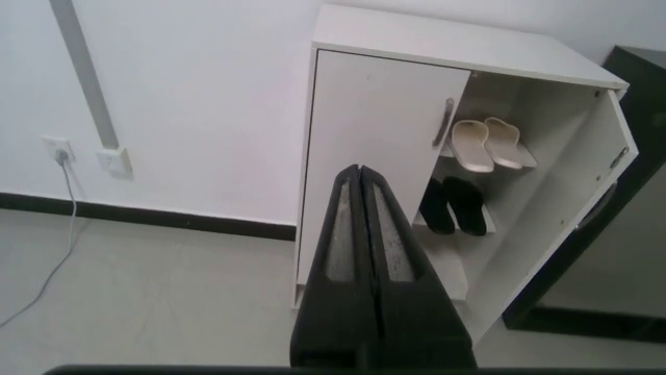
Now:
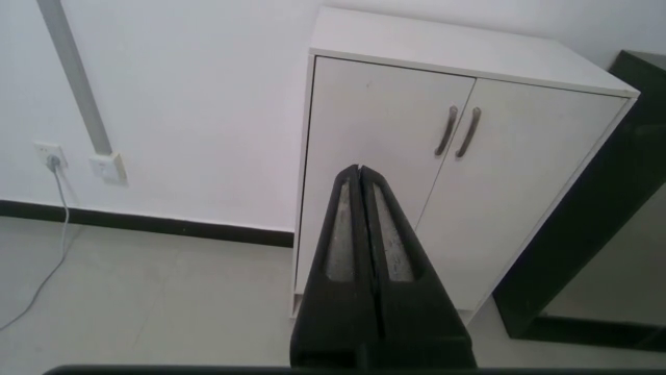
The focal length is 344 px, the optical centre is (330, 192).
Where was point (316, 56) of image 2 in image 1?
[319, 50]
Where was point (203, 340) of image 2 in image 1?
[207, 329]
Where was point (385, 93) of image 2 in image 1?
[384, 85]
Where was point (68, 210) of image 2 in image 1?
[75, 204]
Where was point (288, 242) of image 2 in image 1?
[290, 235]
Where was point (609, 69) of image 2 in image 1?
[602, 63]
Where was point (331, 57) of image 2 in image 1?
[333, 51]
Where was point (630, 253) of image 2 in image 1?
[623, 243]
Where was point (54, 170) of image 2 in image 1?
[62, 164]
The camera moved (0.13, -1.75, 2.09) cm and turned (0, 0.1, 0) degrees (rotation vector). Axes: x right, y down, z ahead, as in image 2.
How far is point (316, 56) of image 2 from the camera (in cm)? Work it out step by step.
In image 1: (319, 50)
Lens distortion: small
Without the rotation = (319, 50) rotated by (0, -0.1, 0) degrees = (318, 50)
Parallax in y = 50 - 56 = -6 px, too small to triangulate
Estimated depth ~ 44.6 cm
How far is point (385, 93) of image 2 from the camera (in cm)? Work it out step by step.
In image 1: (384, 85)
Lens distortion: small
Without the rotation = (384, 85) rotated by (0, -0.1, 0) degrees = (383, 85)
Parallax in y = 85 - 93 = -8 px, too small to triangulate
Estimated depth ~ 48.0 cm
